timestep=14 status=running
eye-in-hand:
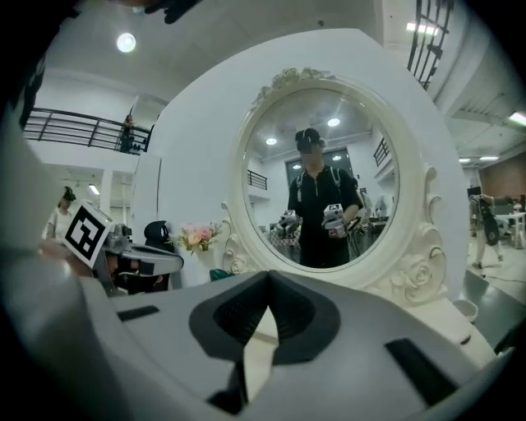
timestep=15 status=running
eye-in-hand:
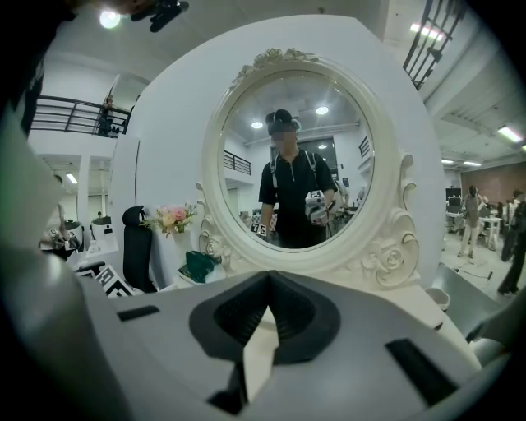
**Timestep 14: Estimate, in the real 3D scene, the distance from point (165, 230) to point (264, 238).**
35.8 in

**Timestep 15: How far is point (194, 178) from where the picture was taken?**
17.2 in

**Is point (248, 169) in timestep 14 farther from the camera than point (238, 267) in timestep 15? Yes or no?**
Yes

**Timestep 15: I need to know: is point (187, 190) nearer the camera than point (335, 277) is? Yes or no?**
No

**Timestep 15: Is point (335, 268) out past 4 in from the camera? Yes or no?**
Yes

